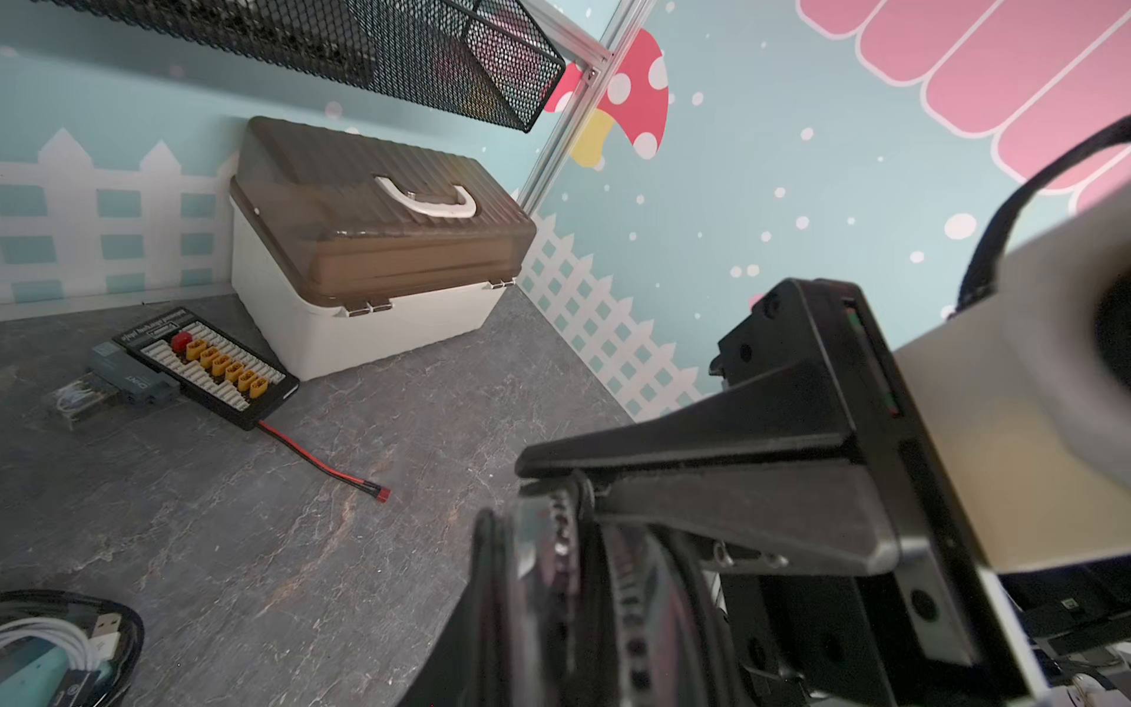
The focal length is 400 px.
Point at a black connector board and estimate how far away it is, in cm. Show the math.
Position in the image: (241, 386)
Endpoints: (186, 394), (224, 332)
Apparent span = sqrt((224 - 186)^2 + (394 - 332)^2) = 73 px
True span: about 7.2 cm
Depth = focal length * true span / apparent span = 400 * 7.2 / 73 = 39.5 cm
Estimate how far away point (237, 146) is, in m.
0.427
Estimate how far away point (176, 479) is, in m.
0.353
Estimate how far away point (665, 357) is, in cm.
78.5
